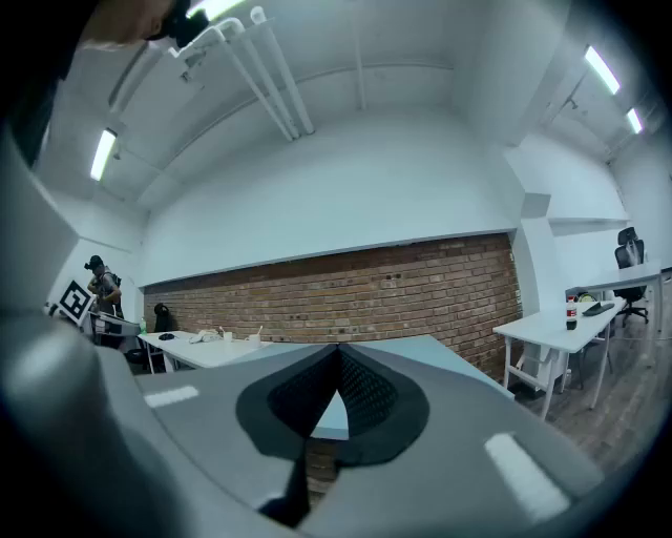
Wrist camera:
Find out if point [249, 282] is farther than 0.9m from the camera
yes
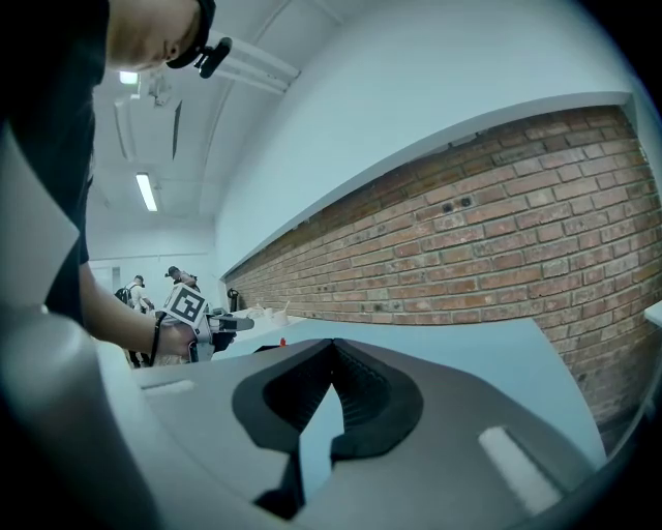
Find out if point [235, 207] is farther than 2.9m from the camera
no
